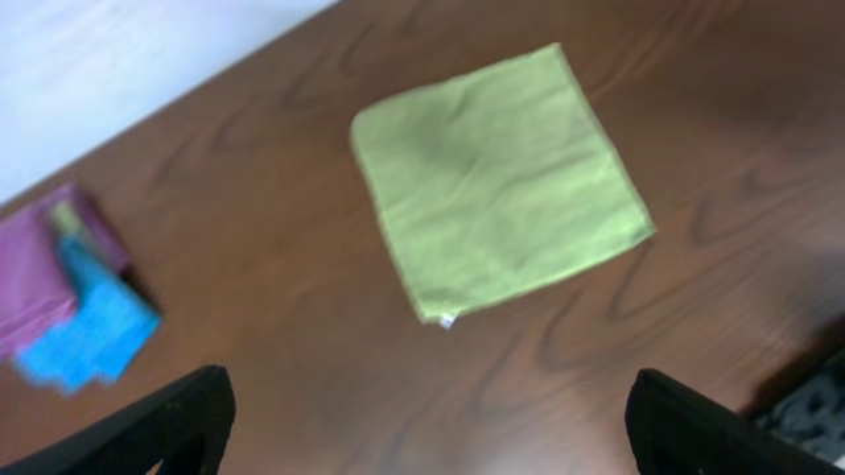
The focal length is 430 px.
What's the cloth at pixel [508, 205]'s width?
30.8 cm
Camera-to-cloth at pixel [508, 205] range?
53.5 cm
